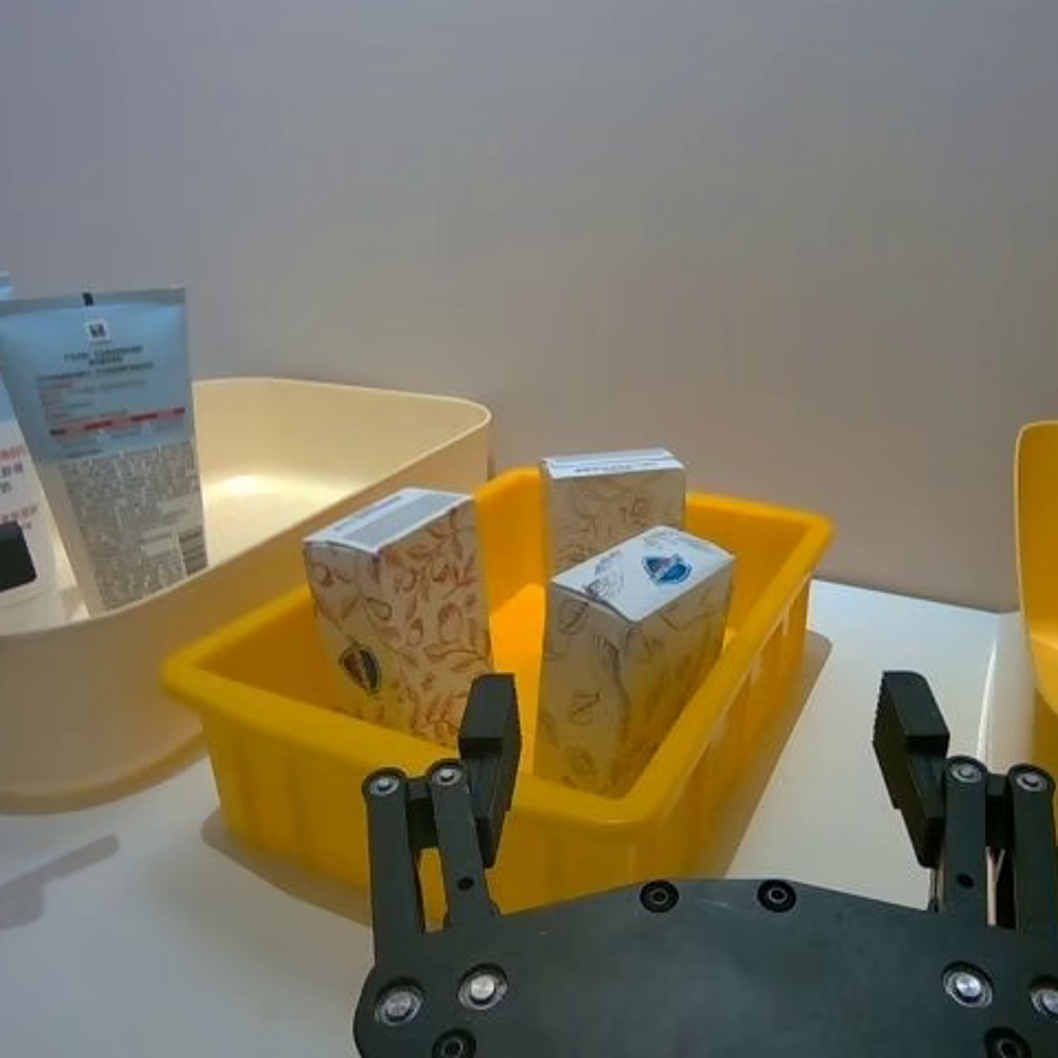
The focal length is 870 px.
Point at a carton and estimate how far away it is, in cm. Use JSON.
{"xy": [635, 618], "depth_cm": 26.1}
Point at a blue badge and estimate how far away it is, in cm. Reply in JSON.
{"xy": [666, 567], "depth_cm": 28.6}
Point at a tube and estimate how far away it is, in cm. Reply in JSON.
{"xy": [93, 364], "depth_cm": 35.4}
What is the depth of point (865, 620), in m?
0.481
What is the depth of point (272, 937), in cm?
27.4
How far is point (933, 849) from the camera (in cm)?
14.5
